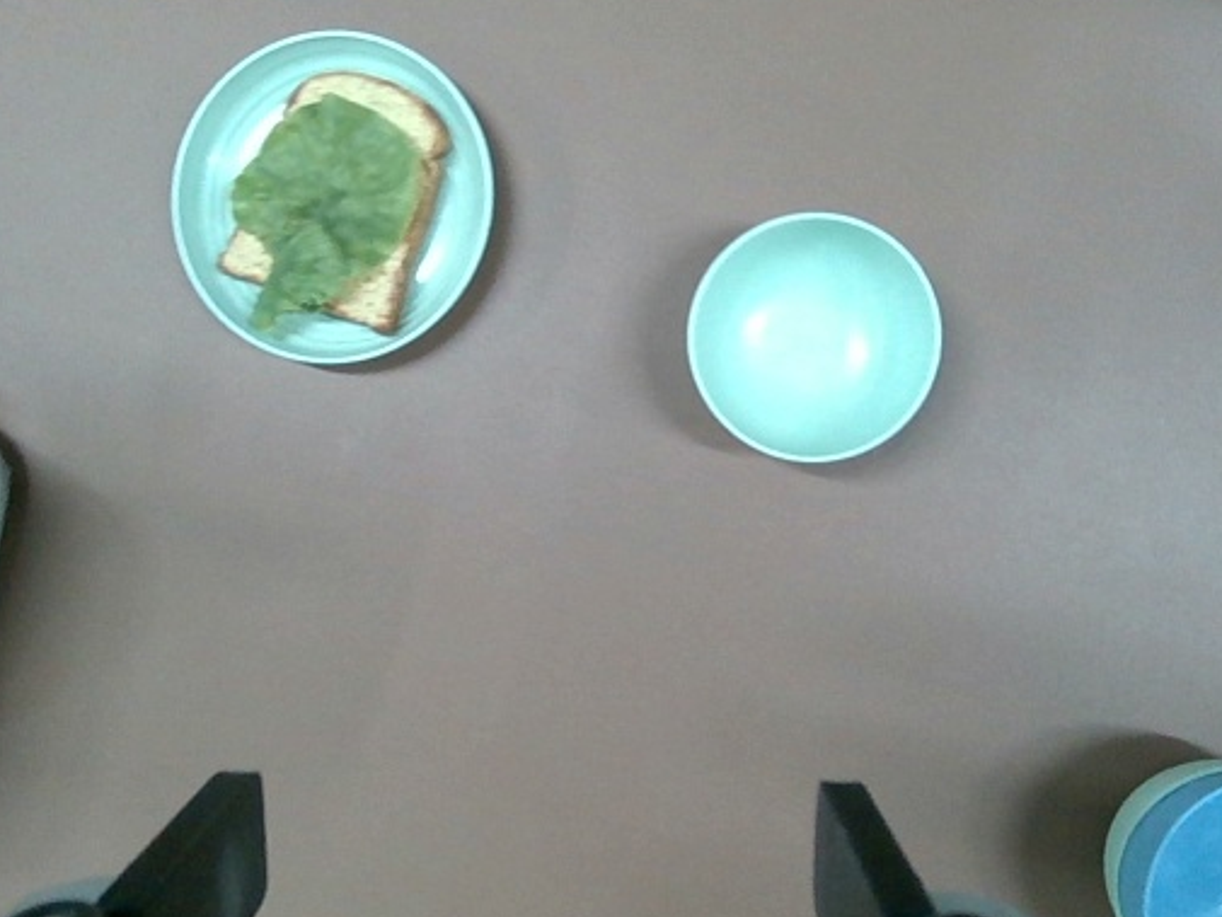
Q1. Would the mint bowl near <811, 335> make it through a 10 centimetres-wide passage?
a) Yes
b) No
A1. b

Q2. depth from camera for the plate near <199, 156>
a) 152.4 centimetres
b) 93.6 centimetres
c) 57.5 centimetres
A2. c

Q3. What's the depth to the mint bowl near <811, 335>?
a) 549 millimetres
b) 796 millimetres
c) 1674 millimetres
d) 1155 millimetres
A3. a

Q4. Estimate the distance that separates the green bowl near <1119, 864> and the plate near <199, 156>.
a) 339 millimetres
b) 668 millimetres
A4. b

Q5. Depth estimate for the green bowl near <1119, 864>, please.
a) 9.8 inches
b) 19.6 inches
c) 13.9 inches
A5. b

